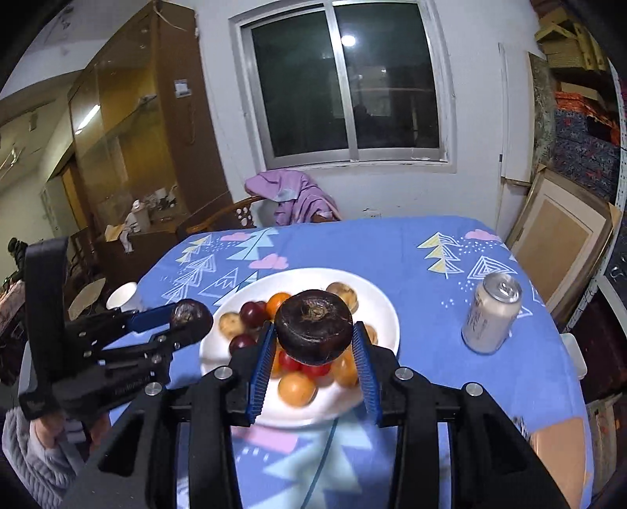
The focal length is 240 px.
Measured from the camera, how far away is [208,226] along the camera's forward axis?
1062mm

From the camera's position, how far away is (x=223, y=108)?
114.1 centimetres

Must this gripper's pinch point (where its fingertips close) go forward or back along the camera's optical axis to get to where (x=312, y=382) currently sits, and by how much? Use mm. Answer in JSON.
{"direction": "forward", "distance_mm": 103}

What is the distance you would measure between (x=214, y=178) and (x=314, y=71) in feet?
2.910

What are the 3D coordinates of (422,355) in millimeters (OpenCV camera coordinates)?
(133, 110, 265)

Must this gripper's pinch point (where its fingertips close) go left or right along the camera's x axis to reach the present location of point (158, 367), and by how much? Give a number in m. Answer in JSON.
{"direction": "left", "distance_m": 0.095}

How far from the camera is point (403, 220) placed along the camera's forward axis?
0.548 m

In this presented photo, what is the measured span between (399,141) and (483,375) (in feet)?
4.358

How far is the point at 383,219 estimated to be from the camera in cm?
56.1

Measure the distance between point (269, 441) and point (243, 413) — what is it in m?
0.197

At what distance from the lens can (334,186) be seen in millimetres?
1339

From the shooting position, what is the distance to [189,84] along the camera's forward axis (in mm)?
922

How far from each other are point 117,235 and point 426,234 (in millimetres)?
1688

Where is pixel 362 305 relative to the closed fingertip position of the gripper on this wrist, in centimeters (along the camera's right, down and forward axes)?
(6.6, 1.8, 20.4)

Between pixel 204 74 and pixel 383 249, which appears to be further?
pixel 204 74

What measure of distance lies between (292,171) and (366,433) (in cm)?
108.8

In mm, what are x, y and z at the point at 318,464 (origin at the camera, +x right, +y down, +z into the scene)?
(3, 194, 178)

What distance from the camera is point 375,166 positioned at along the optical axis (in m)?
1.218

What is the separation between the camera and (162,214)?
1.233m

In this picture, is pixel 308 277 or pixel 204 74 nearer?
pixel 308 277

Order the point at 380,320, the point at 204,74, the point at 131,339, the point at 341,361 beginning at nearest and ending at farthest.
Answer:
the point at 341,361 → the point at 380,320 → the point at 131,339 → the point at 204,74

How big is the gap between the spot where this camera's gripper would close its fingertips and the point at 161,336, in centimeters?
11.3

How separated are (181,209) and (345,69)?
1212 millimetres

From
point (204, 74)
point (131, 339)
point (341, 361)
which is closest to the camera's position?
point (341, 361)

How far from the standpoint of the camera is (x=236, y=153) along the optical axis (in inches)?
51.64

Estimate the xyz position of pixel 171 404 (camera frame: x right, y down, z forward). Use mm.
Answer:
(-51, 49, 65)
